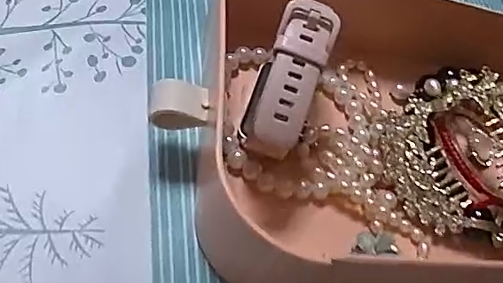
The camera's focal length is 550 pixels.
Input: Tallying items from right to left across the image, does the rhinestone hair comb get tallied before the pink watch?
Output: yes
Input: With x counting up from the image's left edge, would assigning the pink watch's x to the rhinestone hair comb by mistake give an x that is too small or too large?
Output: too small
Input: If the pink tray seen at (402, 267) must leave the photo by the nearest side, which way does it travel, right or left?
Output: right
